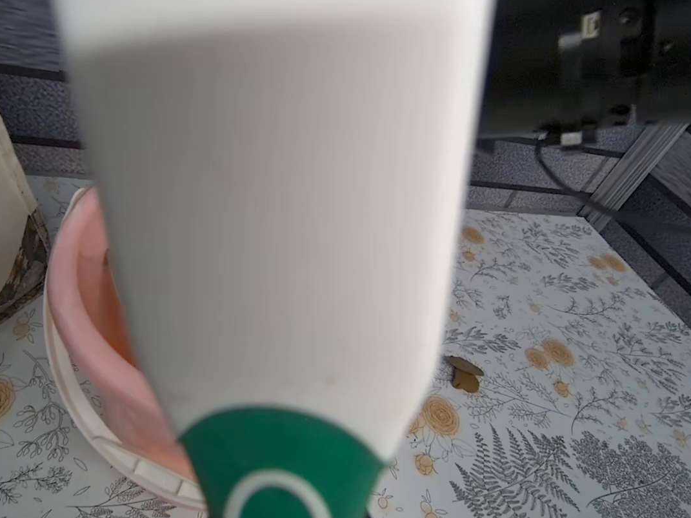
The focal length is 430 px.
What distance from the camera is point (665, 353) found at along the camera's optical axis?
0.672 meters

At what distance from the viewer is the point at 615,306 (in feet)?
2.342

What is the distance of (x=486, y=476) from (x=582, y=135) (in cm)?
35.4

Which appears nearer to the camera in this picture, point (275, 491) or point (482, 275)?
point (275, 491)

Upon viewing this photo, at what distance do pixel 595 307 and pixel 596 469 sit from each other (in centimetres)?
26.6

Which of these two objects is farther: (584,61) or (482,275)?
(482,275)

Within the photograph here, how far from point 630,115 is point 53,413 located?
0.403 metres

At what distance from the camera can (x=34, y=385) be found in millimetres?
332

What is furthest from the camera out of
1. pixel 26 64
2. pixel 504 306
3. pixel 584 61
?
pixel 504 306

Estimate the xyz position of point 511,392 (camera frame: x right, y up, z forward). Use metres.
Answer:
(0.178, -0.137, 0.519)

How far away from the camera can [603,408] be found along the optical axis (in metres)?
0.553

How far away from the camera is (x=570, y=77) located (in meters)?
0.159

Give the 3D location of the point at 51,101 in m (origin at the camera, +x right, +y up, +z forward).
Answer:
(-0.346, 0.174, 0.461)

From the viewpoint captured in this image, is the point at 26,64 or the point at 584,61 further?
the point at 26,64

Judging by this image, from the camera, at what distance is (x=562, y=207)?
92.3cm

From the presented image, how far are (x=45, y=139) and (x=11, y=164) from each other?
23.9 centimetres

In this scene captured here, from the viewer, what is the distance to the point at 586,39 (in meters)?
0.155

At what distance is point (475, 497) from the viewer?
1.366 feet

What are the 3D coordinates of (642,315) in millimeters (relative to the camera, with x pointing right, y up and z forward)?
(430, -77, 720)

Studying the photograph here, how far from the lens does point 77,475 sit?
303mm

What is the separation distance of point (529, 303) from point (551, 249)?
16.9 centimetres

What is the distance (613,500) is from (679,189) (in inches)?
22.36

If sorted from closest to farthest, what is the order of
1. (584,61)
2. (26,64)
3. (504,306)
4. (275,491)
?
(275,491), (584,61), (26,64), (504,306)
